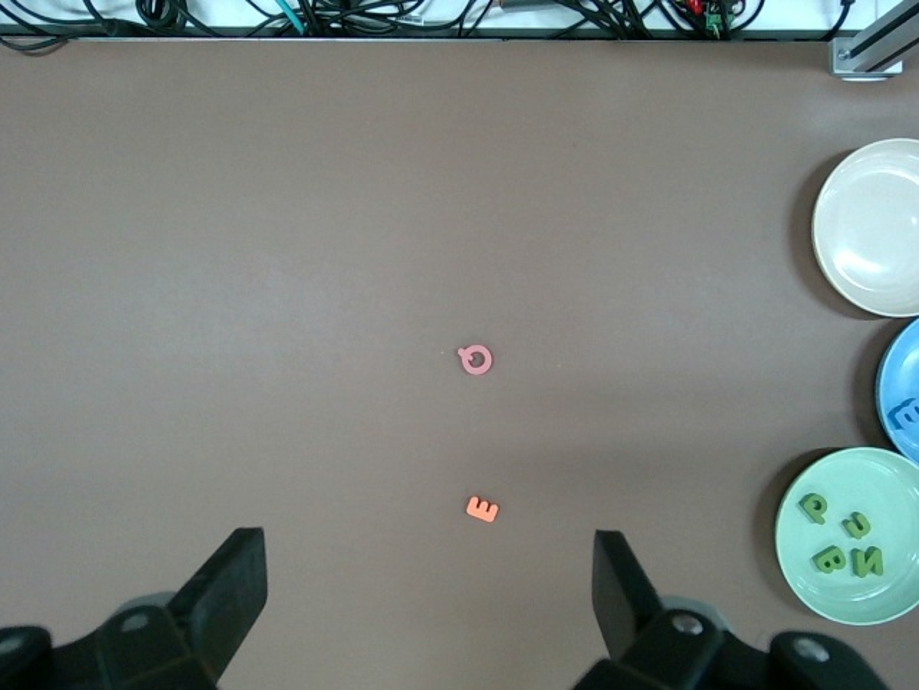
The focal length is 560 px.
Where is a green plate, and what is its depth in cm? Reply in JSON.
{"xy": [872, 482], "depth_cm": 63.7}
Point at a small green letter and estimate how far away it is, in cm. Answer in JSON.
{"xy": [814, 503], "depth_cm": 63.2}
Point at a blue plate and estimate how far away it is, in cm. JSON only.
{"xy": [898, 374], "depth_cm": 63.2}
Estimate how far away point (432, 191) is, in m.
0.62
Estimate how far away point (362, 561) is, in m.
0.62
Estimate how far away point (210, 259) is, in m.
0.61
